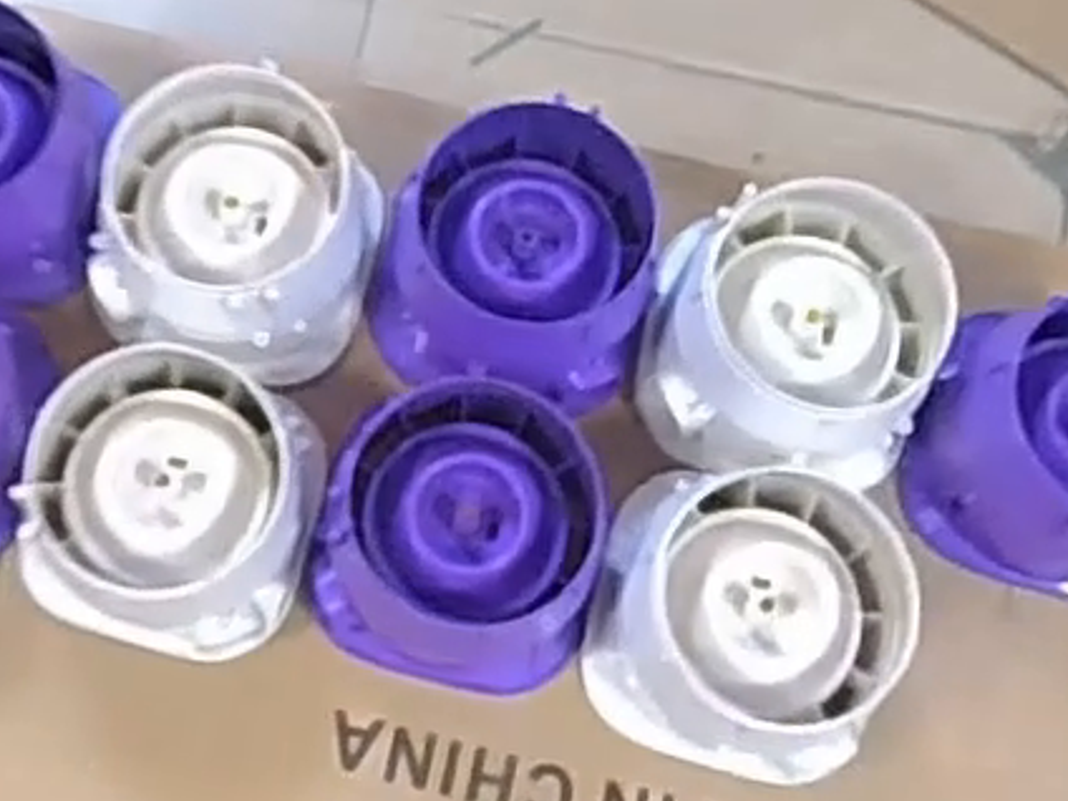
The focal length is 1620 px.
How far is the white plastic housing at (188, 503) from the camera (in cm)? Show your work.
Opposite edges: (167, 344), (169, 659)
Real size ≈ 14.8 cm
Size in the image = √((169 - 167)² + (659 - 344)²) = 315 px
Distance from the camera = focal length × real size / size in the image = 1620 × 14.8 / 315 = 76.1 cm
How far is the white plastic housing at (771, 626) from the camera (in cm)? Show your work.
Opposite edges: (586, 626), (920, 626)
Real size ≈ 15.3 cm
Size in the image = 920 - 586 = 334 px
Distance from the camera = focal length × real size / size in the image = 1620 × 15.3 / 334 = 74.2 cm
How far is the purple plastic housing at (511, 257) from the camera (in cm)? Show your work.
Opposite edges: (564, 102), (566, 411)
Real size ≈ 15.4 cm
Size in the image = √((566 - 564)² + (411 - 102)²) = 309 px
Distance from the camera = focal length × real size / size in the image = 1620 × 15.4 / 309 = 80.7 cm
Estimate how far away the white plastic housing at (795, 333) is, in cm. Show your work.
Opposite edges: (642, 333), (955, 333)
Real size ≈ 15.1 cm
Size in the image = 955 - 642 = 313 px
Distance from the camera = focal length × real size / size in the image = 1620 × 15.1 / 313 = 78.2 cm
